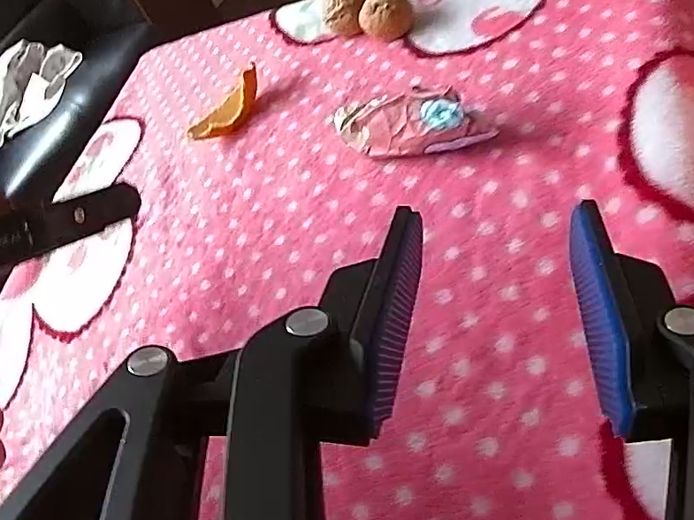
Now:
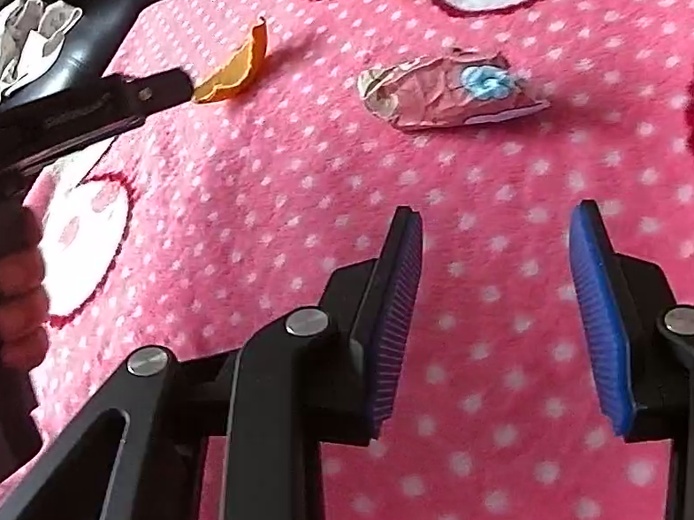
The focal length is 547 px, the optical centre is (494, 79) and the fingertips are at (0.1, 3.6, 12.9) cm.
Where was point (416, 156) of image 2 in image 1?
[385, 181]
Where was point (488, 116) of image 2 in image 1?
[444, 144]
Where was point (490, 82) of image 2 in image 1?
[444, 114]
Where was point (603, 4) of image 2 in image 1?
[552, 42]
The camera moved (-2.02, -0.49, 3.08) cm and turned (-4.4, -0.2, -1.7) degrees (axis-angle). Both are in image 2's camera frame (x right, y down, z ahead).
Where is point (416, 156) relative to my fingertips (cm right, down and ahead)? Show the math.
Match in image 1: (385, 181)
Lens distortion: too large to triangulate
Depth by eye ≈ 23.7 cm
Right of the camera = (x − centre x) × depth ÷ focal length = (416 − 494) × 23.7 ÷ 547 = -3.4 cm
Down from the camera = (y − centre y) × depth ÷ focal length = (156 − 79) × 23.7 ÷ 547 = 3.3 cm
From the fingertips = (right, down, depth) − fingertips = (-3.4, 3.3, 23.7) − (0.1, 3.6, 12.9) = (-3.5, -0.3, 10.8) cm
Between the fingers? no
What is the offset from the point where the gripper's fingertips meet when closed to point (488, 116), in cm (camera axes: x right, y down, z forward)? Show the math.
Match in image 1: (444, 144)
Lens distortion: small
Without the rotation = (444, 144) rotated by (4.4, 0.2, 1.7) degrees = (445, 100)
Parallax in x = 445 − 488 = -43 px
Pixels from centre = 445 − 494 = -49 px
Depth = (focal length × move right − pixels from centre × move ahead) ÷ parallax = (547 × (-2.02) − (-49) × 3.08) ÷ (-43) = (-1104.94 − (-150.92)) ÷ (-43) = -954.02 ÷ (-43) = 22.2 cm
Right of the camera = (x − centre x) × depth ÷ focal length = (488 − 494) × 22.2 ÷ 547 = -0.2 cm
Down from the camera = (y − centre y) × depth ÷ focal length = (116 − 79) × 22.2 ÷ 547 = 1.5 cm
From the fingertips = (right, down, depth) − fingertips = (-0.2, 1.5, 22.2) − (0.1, 3.6, 12.9) = (-0.3, -2.1, 9.3) cm
Between the fingers? no
